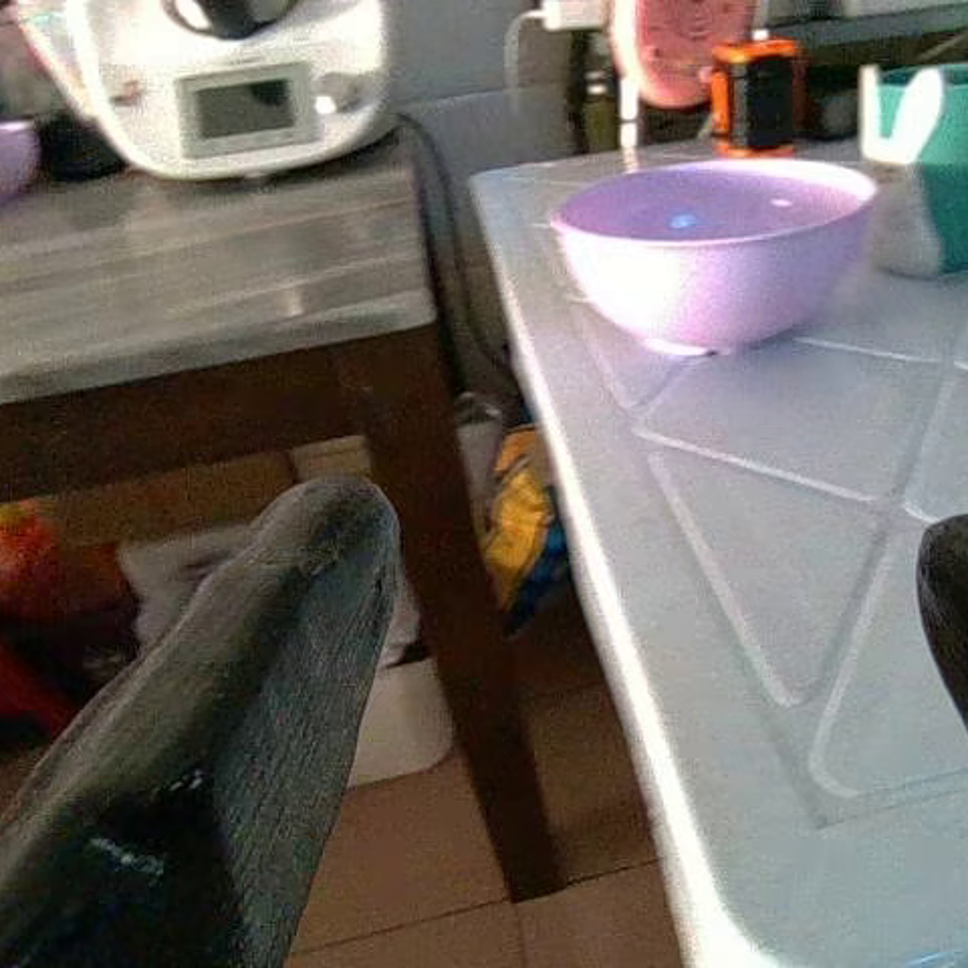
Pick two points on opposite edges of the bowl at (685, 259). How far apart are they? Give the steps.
True size ≈ 12.4 cm
Opposite edges: (571, 273), (864, 238)
Size in pixels = sqrt((864 - 571)^2 + (273 - 238)^2) = 295 px
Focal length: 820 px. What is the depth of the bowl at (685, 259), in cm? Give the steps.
Distance from the camera = focal length * true size / size in pixels = 820 * 12.4 / 295 = 34.5 cm
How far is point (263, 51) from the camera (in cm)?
78.4
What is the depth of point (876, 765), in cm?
18.1
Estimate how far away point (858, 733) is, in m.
0.189
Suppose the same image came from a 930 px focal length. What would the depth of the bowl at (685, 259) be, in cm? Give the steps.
Distance from the camera = focal length * true size / size in pixels = 930 * 12.4 / 295 = 39.1 cm
